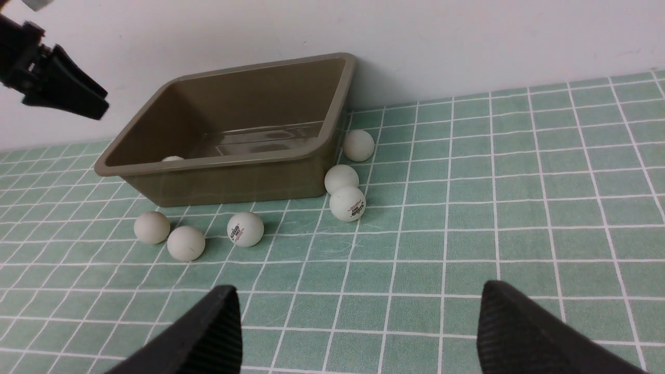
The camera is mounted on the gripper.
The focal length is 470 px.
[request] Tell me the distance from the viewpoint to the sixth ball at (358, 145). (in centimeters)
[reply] Approx. 58.6 cm.
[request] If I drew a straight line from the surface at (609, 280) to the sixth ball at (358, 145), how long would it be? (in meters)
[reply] Approx. 0.308 m.
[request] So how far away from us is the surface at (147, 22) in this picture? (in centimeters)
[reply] Approx. 67.6 cm.
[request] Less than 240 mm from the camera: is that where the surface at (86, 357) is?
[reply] No.
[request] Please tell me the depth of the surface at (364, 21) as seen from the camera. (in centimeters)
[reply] Approx. 61.8 cm.
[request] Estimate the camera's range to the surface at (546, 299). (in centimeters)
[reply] Approx. 40.1 cm.
